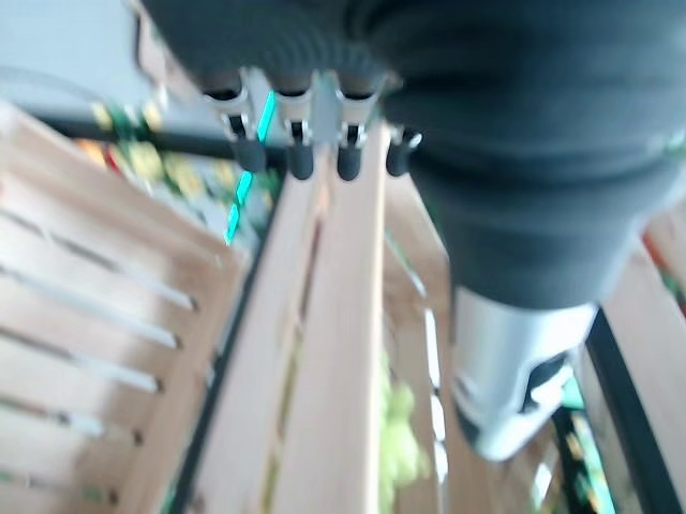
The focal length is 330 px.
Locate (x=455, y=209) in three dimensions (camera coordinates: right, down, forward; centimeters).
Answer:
(2.5, -1.6, 8.0)

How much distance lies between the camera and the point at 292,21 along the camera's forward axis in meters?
0.071

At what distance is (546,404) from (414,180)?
0.400 feet

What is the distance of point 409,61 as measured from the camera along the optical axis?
6.2 centimetres

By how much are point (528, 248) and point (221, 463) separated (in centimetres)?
27.1

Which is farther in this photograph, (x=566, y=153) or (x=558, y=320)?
(x=558, y=320)

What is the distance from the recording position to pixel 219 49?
0.082 m

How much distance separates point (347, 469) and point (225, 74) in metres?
0.204

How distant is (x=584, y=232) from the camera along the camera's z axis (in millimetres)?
74

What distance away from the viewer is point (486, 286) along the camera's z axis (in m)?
0.096

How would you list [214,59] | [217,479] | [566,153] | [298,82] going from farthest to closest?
1. [217,479]
2. [298,82]
3. [214,59]
4. [566,153]

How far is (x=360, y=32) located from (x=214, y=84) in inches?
2.56

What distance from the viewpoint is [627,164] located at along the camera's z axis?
64mm

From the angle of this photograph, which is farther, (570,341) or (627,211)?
(570,341)

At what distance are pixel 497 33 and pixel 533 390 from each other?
13.2 cm

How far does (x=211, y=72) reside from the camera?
92 millimetres

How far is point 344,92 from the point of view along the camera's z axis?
152mm

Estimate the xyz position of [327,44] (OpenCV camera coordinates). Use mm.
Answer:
(-5, -51, 75)

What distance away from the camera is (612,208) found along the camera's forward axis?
69mm

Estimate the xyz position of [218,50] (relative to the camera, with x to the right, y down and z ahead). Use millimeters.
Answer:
(-32, -55, 82)

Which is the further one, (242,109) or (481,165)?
(242,109)

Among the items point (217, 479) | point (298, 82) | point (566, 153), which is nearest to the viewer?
point (566, 153)

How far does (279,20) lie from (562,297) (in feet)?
0.310
